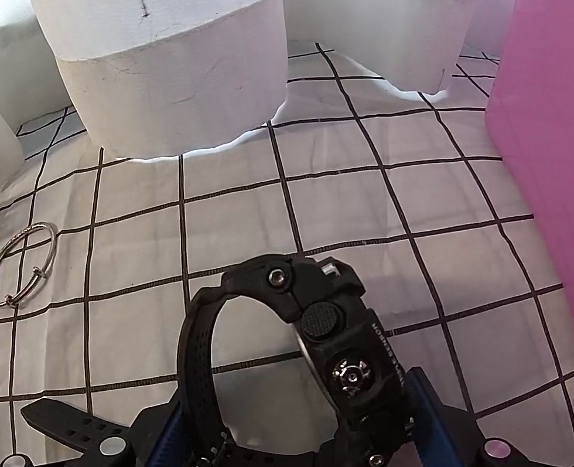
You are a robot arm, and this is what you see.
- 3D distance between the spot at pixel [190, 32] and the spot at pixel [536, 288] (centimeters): 17.7
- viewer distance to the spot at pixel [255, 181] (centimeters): 16.5
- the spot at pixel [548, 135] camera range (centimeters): 12.1
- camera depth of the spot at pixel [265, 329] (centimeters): 12.8
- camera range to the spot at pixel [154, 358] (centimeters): 12.3
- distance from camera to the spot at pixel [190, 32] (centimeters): 12.1
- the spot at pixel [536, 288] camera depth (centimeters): 12.9
